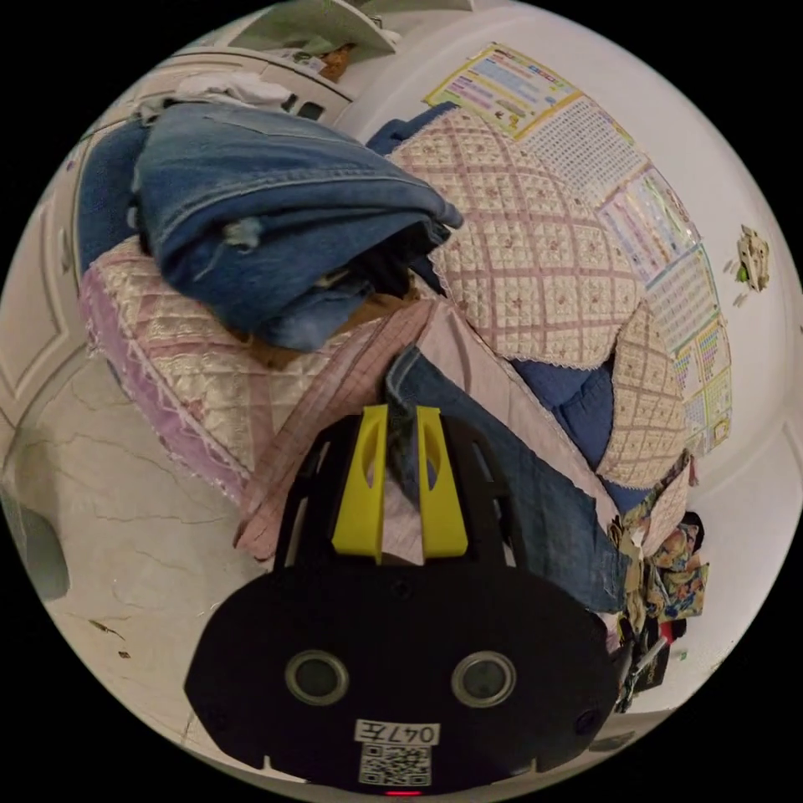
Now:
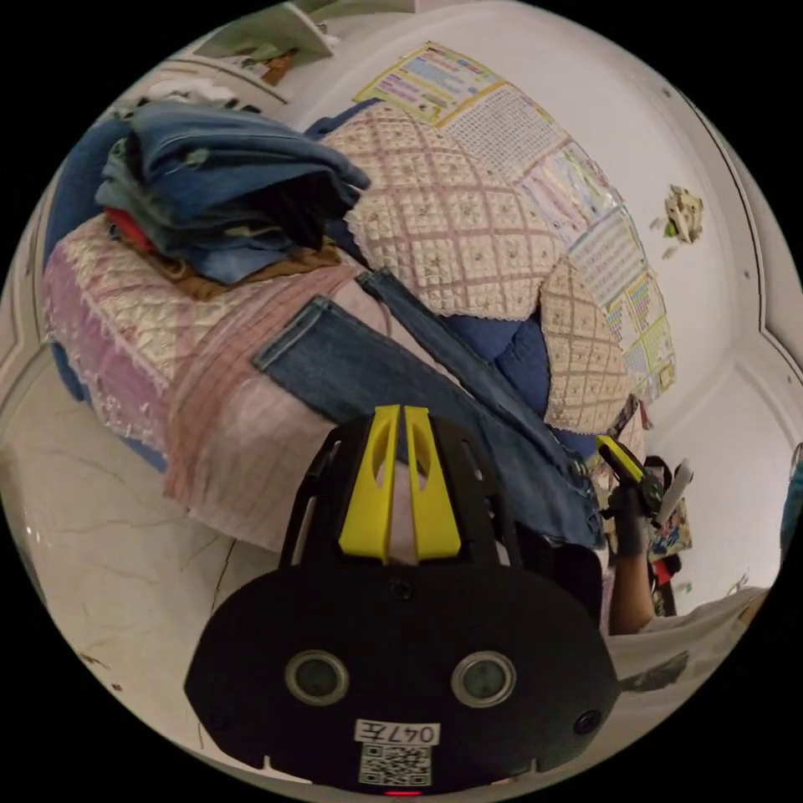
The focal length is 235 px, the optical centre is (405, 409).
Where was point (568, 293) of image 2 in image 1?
[643, 342]
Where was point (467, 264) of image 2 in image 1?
[550, 307]
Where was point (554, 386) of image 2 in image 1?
[614, 439]
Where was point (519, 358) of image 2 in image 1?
[584, 408]
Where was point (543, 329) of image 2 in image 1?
[613, 380]
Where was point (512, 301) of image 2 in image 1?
[588, 349]
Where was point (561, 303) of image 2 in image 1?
[636, 353]
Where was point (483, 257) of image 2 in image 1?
[567, 300]
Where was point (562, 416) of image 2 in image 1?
[615, 469]
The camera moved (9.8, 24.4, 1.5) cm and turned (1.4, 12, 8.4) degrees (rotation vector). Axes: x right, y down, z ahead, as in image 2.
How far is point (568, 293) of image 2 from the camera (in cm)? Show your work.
In image 1: (643, 342)
Lens distortion: too large to triangulate
Depth: about 150.9 cm
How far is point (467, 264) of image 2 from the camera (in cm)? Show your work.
In image 1: (550, 307)
Lens distortion: too large to triangulate
Depth: about 125.3 cm
